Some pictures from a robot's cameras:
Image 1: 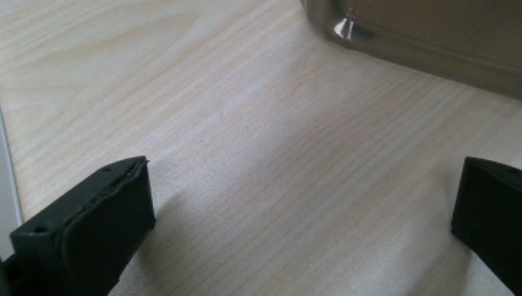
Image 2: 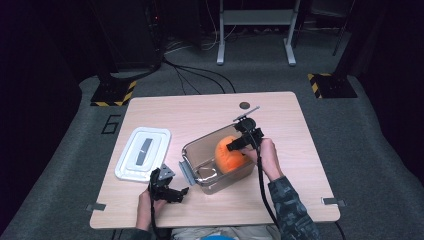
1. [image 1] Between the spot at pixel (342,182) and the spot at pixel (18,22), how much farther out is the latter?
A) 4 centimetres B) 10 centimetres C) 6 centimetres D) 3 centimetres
A) 4 centimetres
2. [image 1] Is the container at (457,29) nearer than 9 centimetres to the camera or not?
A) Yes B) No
B) No
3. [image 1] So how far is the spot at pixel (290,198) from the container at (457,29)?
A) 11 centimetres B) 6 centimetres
A) 11 centimetres
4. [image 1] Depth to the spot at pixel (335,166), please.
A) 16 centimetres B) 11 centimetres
B) 11 centimetres
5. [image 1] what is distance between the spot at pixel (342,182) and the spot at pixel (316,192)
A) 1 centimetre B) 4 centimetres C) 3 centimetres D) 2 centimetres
A) 1 centimetre
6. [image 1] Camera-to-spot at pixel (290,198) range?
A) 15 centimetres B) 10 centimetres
B) 10 centimetres
